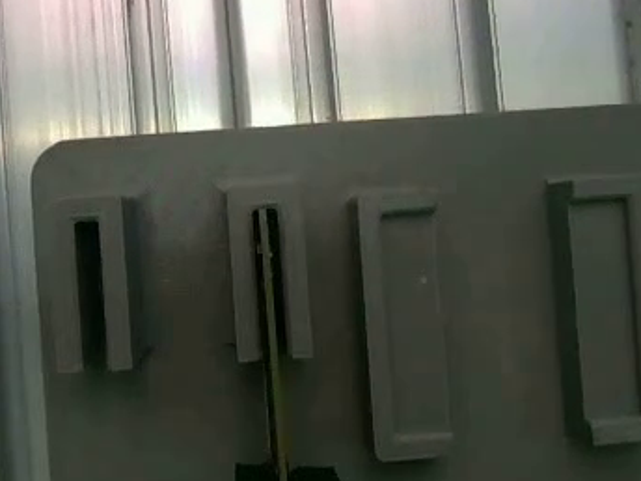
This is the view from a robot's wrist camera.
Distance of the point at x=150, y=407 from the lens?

0.166 meters

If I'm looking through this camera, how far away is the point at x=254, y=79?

0.177 meters

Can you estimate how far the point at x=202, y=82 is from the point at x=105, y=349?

0.067 meters

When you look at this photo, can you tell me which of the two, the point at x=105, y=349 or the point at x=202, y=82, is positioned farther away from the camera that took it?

The point at x=202, y=82

